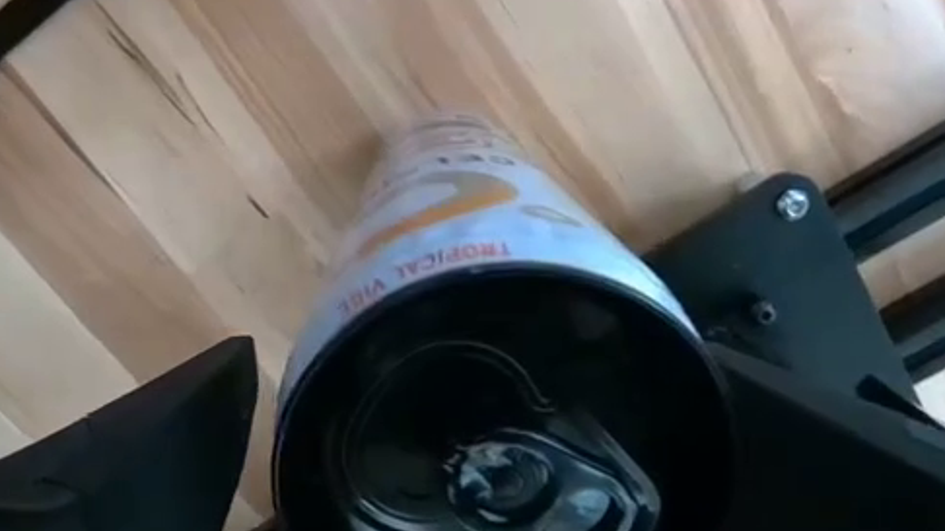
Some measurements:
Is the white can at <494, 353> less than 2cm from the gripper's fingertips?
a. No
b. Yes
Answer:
a
